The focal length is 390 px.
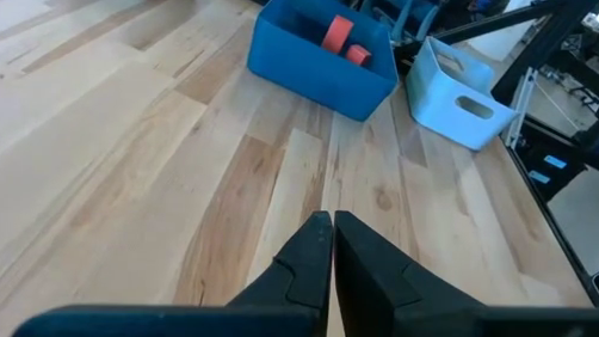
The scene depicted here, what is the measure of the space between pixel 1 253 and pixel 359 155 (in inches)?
12.86

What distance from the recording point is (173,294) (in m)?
0.222

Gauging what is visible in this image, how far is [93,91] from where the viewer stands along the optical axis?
330mm

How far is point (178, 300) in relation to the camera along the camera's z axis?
0.224 m

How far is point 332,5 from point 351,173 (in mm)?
373

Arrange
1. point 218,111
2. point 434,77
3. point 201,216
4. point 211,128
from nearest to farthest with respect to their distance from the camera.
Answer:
1. point 201,216
2. point 211,128
3. point 218,111
4. point 434,77

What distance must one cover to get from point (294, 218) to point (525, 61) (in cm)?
59.7

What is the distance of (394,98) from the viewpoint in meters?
0.607

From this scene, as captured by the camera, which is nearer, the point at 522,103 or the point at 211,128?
the point at 211,128

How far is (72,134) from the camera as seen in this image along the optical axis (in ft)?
0.935

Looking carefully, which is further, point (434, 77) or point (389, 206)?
point (434, 77)

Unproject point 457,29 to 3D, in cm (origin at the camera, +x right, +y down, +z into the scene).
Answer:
(28.2, -24.8, 68.0)

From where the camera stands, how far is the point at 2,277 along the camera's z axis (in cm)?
19.1

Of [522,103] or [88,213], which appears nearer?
[88,213]

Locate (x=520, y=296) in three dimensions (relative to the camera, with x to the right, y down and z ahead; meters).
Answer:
(0.209, 0.121, 0.362)

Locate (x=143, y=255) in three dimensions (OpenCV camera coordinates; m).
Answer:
(-0.095, 0.053, 0.236)

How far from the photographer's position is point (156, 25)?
46.3cm

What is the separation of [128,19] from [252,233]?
1.049ft

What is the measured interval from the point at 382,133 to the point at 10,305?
16.24 inches

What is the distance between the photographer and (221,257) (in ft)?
0.848

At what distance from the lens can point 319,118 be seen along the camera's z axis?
0.459 metres

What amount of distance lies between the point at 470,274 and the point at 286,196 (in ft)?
0.613

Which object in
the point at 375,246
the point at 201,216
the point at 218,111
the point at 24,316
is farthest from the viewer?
the point at 218,111
